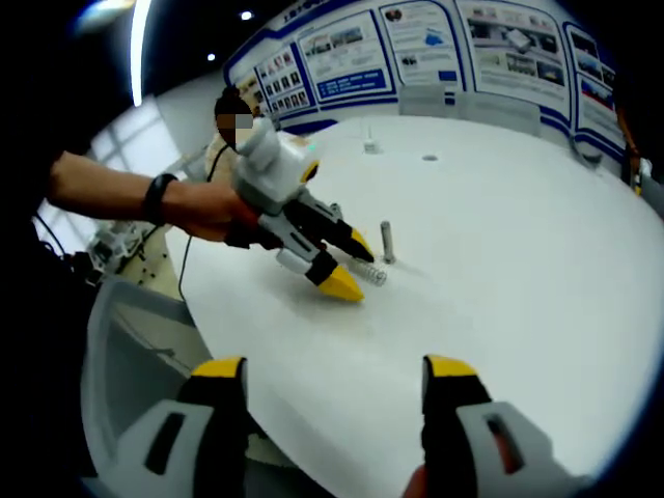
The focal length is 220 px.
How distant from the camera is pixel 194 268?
394 mm

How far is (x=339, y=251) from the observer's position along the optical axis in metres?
0.311

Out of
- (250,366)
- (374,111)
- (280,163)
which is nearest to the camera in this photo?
(280,163)

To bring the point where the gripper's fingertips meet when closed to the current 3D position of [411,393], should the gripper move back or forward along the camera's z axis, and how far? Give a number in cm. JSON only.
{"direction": "forward", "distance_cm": 3.2}

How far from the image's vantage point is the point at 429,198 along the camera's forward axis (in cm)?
35.2

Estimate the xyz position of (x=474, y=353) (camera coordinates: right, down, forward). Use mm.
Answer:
(133, 92, 163)

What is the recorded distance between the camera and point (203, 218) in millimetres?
191

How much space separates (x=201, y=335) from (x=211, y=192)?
0.684 ft

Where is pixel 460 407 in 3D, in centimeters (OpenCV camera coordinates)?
(3.9, 4.7, 4.8)

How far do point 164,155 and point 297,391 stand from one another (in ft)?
15.469

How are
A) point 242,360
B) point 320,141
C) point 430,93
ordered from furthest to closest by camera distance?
point 430,93
point 320,141
point 242,360

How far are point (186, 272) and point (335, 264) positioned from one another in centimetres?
37.0

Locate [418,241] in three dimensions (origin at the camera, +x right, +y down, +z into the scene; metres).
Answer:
(0.115, -0.022, 0.286)

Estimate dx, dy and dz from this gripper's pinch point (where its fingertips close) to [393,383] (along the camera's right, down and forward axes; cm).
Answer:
(4.9, 5.3, 4.4)

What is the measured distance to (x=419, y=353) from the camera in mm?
182

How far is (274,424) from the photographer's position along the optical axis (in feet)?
0.526

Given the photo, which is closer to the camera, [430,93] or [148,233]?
[430,93]

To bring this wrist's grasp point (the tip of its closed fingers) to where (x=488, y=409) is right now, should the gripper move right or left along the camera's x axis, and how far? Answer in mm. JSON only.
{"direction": "right", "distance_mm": 41}

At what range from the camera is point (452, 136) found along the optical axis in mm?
579

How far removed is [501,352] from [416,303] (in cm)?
11.0

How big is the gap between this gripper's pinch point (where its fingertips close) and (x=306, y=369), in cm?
9.7

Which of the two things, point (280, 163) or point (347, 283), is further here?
point (347, 283)

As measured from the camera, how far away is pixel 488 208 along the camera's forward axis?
0.296 meters

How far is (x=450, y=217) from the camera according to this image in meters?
0.304

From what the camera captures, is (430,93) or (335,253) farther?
(430,93)

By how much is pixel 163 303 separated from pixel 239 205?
26.1cm

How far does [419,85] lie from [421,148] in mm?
1587
